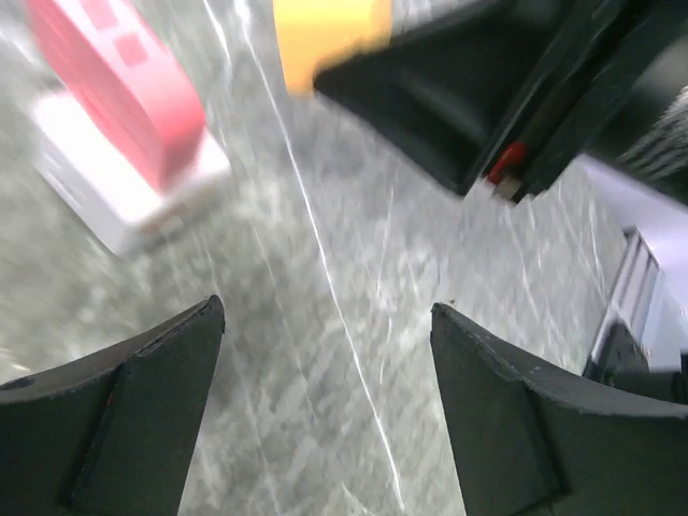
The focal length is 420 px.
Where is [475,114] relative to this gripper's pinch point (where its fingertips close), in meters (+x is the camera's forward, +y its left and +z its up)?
(0.001, -0.054, 0.070)

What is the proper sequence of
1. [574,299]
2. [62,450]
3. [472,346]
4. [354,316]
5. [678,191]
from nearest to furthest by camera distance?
[62,450] < [472,346] < [678,191] < [354,316] < [574,299]

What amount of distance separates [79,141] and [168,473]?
0.417 feet

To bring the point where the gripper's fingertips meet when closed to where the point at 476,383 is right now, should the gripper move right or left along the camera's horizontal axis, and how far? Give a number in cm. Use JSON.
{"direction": "right", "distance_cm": 3.8}

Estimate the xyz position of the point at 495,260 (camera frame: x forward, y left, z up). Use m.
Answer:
(0.386, -0.140, 0.000)

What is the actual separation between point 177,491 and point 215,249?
0.14 metres

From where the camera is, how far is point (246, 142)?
26.7cm

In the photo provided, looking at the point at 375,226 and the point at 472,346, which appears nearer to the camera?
the point at 472,346

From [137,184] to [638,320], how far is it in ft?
1.92

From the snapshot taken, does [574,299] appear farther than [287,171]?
Yes

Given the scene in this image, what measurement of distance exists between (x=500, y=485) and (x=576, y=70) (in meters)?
0.12

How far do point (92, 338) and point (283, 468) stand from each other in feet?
0.38

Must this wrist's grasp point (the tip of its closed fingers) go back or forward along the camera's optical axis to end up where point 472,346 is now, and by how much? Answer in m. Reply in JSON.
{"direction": "back", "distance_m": 0.047}

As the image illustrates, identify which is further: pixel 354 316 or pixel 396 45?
pixel 354 316

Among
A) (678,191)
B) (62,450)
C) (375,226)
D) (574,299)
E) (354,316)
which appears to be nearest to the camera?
(62,450)

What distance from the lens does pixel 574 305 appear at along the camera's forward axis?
0.45m

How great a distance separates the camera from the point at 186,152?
142mm

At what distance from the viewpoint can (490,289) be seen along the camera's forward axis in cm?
36.9

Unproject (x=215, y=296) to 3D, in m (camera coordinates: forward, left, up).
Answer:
(0.229, 0.069, -0.019)

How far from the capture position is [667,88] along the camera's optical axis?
0.12 meters

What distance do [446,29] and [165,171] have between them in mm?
108

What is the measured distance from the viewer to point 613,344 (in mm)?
450

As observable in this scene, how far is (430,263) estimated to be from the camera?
334mm

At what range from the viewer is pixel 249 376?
228 millimetres

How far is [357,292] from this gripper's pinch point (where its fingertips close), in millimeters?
137

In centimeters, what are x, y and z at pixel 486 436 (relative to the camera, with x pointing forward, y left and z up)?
(9.2, -3.2, -3.9)

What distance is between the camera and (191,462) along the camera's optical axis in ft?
0.66
